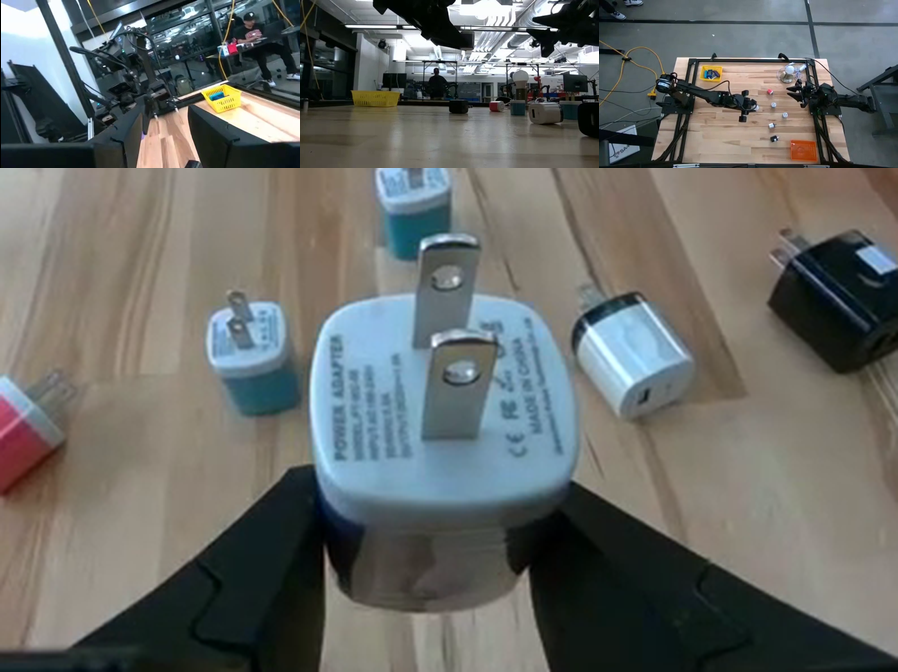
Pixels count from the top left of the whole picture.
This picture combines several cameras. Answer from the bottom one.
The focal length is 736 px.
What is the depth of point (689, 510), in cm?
24.8
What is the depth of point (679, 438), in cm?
26.3
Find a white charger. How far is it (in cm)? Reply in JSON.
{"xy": [443, 417], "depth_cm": 7.5}
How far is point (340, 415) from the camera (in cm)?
7.9
